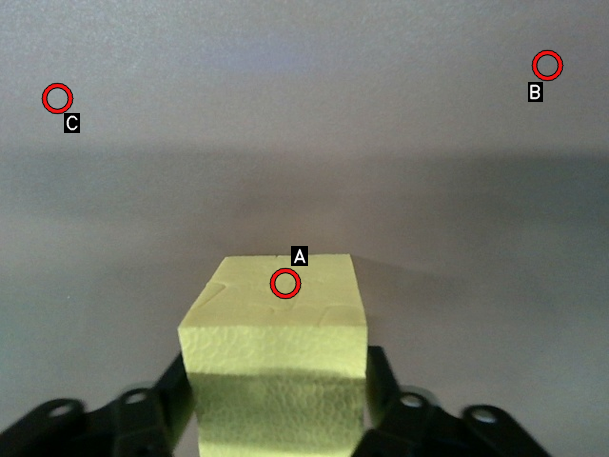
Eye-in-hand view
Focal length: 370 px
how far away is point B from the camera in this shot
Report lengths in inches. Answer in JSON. {"value_in": 5.4}
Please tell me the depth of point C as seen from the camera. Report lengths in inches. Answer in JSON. {"value_in": 5.9}
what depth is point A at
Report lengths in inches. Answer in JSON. {"value_in": 5.6}
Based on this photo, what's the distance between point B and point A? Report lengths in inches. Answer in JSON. {"value_in": 5.0}
